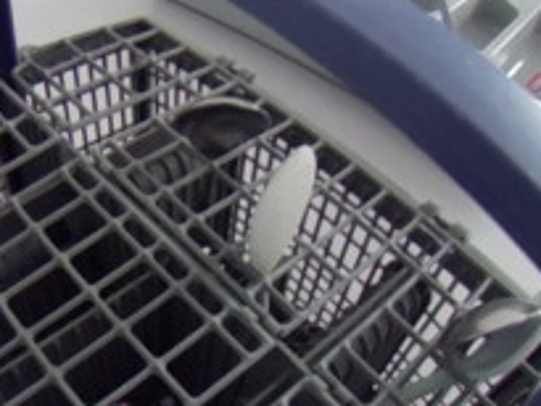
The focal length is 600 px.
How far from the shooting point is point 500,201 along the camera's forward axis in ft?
0.242

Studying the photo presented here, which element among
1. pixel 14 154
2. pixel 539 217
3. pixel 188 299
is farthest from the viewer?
pixel 14 154

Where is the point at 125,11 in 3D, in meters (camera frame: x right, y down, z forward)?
(-0.116, -0.164, 0.478)

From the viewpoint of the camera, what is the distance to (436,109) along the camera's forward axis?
7.5cm

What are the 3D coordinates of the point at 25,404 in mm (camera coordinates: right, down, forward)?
(-59, 50, 132)

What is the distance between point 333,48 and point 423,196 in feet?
0.992

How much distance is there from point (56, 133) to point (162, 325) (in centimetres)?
7.4

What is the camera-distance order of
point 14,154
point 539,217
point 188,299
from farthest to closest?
point 14,154
point 188,299
point 539,217

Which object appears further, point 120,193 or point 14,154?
point 14,154

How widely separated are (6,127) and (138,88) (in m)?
0.052

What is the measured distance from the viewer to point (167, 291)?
0.153 metres

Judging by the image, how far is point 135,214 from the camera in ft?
0.541

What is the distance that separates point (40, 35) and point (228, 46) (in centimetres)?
15.0

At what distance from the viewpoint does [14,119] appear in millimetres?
192

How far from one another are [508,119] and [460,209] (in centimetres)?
30.9

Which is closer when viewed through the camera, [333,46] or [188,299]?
[333,46]

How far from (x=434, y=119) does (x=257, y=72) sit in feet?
1.211

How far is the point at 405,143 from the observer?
40.4 centimetres

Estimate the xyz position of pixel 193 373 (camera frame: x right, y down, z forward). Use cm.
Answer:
(-1.9, 4.4, 15.0)

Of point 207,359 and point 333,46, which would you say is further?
point 207,359

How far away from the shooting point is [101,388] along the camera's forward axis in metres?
0.141

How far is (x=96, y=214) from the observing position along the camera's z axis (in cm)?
17.2

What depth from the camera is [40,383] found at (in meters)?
0.130
